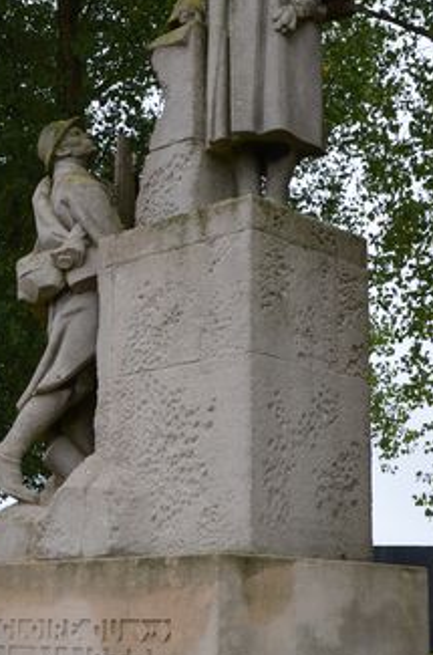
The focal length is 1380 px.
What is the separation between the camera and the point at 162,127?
7398 millimetres

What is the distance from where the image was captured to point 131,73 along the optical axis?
15.1m

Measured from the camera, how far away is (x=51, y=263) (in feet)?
24.9

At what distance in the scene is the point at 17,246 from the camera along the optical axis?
14297 mm

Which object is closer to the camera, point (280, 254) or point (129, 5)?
point (280, 254)

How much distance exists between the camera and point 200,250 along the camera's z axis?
667 cm

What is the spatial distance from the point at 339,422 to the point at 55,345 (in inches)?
67.9

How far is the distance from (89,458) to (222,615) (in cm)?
157

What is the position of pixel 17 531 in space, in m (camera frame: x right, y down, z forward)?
(-1.05, 1.07, 7.21)

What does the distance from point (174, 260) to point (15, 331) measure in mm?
6152

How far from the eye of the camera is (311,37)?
23.8 feet

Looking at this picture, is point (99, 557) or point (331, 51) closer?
point (99, 557)

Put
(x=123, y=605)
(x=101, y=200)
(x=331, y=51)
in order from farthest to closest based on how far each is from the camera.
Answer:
(x=331, y=51) > (x=101, y=200) > (x=123, y=605)

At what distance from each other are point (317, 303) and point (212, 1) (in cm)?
176

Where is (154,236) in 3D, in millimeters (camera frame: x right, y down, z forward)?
(-314, -453, 6945)

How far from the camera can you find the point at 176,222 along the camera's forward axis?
22.4 feet

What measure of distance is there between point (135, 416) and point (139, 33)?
9.02m

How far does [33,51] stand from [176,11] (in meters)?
7.55

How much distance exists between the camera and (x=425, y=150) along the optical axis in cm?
1439

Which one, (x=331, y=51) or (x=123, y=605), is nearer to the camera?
(x=123, y=605)

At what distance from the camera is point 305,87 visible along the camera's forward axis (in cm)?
719

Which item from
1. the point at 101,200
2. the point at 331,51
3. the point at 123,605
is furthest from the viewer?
the point at 331,51

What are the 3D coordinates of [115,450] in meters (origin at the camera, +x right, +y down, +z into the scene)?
(-0.50, 0.62, 6.88)
